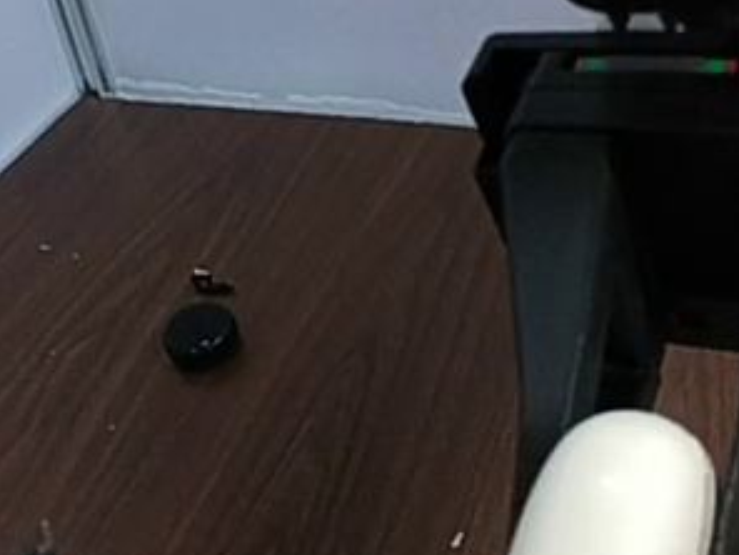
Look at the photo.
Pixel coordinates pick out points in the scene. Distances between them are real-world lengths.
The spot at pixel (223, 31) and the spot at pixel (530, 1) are 30.9 centimeters apart.
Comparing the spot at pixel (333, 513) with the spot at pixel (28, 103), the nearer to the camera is the spot at pixel (333, 513).
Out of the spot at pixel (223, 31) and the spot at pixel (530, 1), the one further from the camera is the spot at pixel (223, 31).
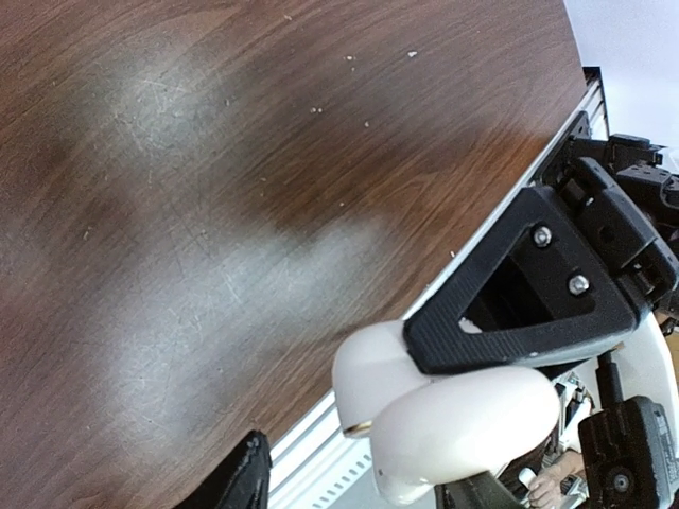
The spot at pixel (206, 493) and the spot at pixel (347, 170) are 21.8 centimeters apart.
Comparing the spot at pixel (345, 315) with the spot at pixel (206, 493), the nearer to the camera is the spot at pixel (206, 493).
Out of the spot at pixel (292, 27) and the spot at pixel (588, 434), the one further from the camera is the spot at pixel (292, 27).
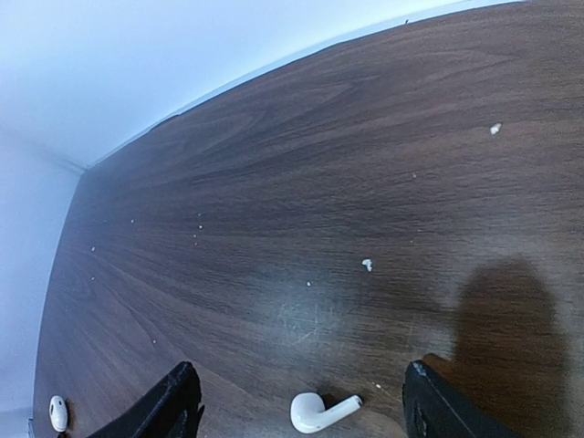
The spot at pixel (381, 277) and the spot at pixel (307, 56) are 18.6 centimeters apart.
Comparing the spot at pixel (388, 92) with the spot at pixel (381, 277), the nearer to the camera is the spot at pixel (381, 277).
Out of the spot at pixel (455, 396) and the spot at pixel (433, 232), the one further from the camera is the spot at pixel (433, 232).
